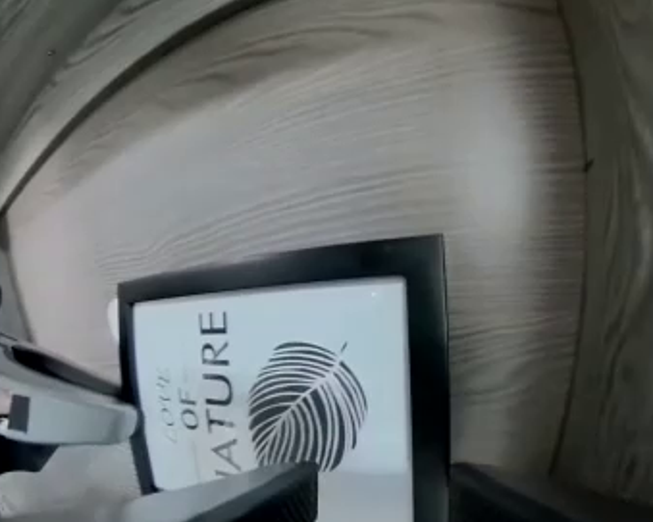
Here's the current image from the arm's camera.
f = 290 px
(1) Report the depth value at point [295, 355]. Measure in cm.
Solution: 11.9 cm.
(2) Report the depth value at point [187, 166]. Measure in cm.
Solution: 16.2 cm.
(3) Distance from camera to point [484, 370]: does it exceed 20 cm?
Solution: Nope.
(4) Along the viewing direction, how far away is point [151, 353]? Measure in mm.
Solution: 156 mm.
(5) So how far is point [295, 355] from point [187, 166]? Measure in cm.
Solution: 12.1 cm.
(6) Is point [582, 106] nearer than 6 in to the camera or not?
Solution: Yep.
